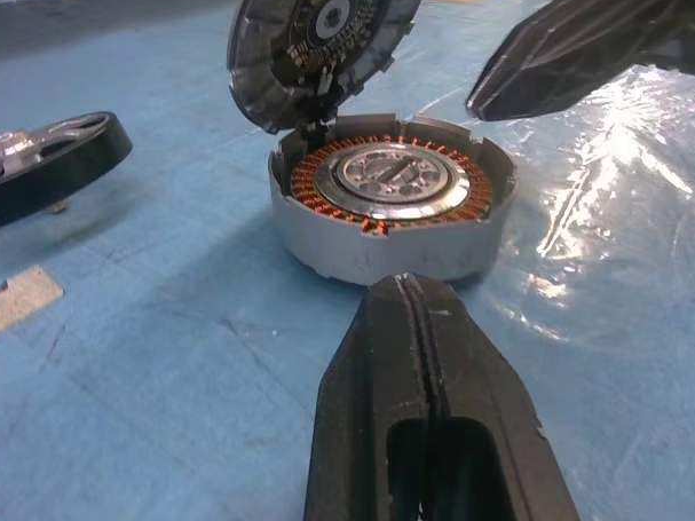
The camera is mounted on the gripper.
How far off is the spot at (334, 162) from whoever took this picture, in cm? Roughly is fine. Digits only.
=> 18
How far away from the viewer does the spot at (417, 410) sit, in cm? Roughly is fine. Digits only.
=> 6
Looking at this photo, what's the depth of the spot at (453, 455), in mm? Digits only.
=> 62
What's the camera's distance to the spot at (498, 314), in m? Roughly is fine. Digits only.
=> 0.15
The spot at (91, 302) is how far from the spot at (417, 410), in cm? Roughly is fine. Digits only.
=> 14
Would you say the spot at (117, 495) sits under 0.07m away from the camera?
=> No
